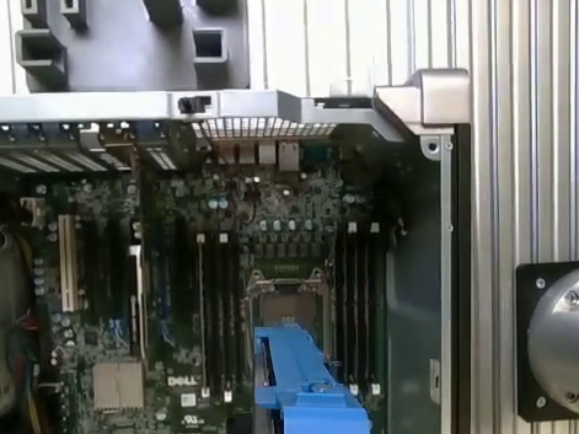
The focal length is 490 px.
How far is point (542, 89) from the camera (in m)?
0.473
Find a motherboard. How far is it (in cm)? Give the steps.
Pixel: (160, 267)
Endpoints: (42, 331), (385, 288)
Size in pixels = sqrt((385 - 42)**2 + (331 - 288)**2) = 346 px
Real size ~ 31.9 cm
Depth = focal length * real size / size in pixels = 490 * 31.9 / 346 = 45.2 cm
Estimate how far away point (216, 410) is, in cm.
46.0
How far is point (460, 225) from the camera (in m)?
0.306
